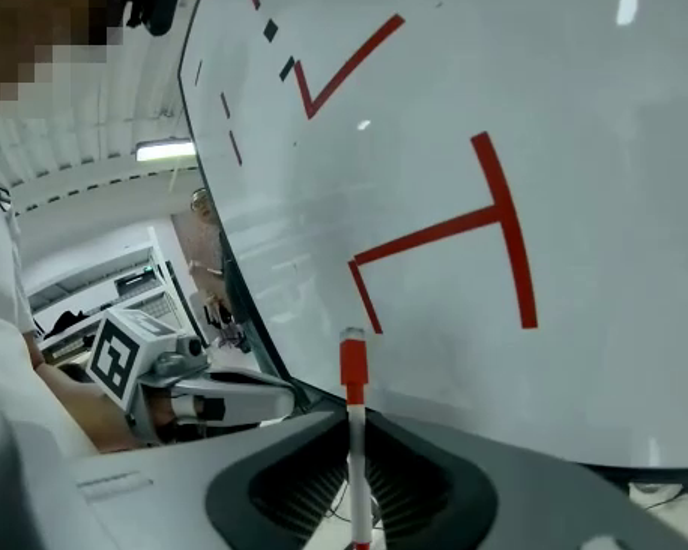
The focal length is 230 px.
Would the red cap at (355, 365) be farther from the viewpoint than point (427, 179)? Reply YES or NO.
NO.
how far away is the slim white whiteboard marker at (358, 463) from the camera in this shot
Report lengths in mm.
The slim white whiteboard marker at (358, 463) sits 95mm from the camera.
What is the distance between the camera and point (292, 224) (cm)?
The camera sees point (292, 224) at a depth of 27.6cm.
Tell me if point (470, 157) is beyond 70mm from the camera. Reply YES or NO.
YES.
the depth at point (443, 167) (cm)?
Relative to the camera, point (443, 167) sits at a depth of 13.0cm.
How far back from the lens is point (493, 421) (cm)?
From where the picture was taken, point (493, 421) is about 15.5cm away.
